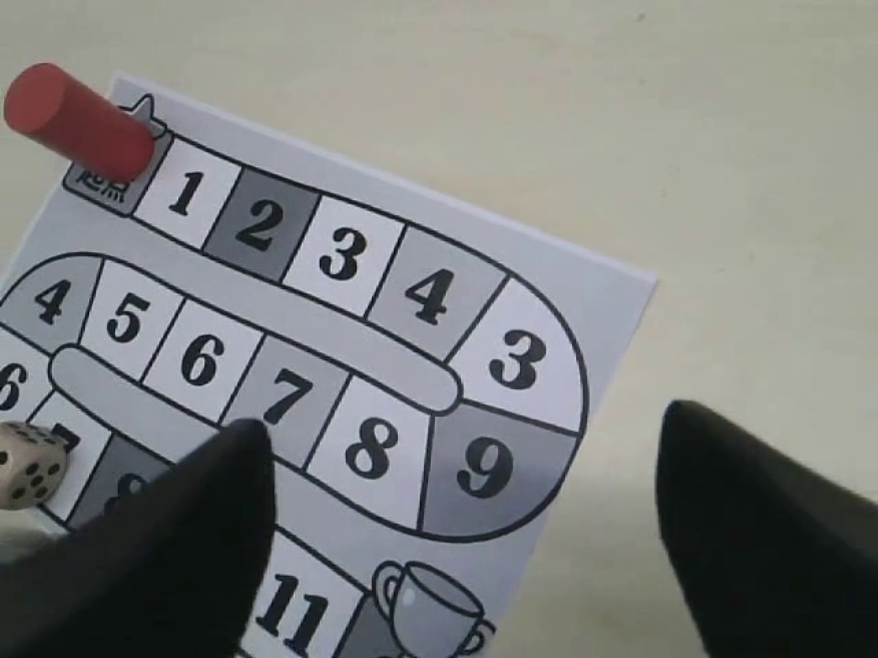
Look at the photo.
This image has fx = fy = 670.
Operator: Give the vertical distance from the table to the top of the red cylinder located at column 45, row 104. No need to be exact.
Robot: It reaches 6 centimetres.
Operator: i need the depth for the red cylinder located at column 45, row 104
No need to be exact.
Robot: Estimated at 29 centimetres.
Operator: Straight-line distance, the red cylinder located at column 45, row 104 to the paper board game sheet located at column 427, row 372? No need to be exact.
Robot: That's roughly 20 centimetres.
